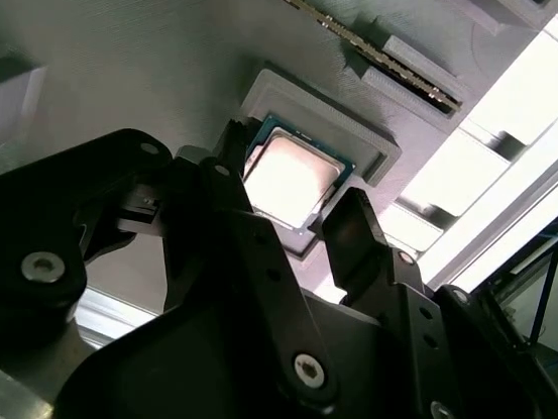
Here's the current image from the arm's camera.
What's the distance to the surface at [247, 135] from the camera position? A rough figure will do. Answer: 15cm
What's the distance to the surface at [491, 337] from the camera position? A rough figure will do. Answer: 10cm
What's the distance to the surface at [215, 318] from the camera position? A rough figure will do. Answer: 7cm
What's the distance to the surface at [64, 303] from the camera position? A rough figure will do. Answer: 6cm
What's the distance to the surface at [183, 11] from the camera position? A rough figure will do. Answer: 13cm
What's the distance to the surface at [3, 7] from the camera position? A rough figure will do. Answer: 13cm
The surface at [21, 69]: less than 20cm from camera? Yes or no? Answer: yes
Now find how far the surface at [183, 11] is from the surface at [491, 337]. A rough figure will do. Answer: 13cm
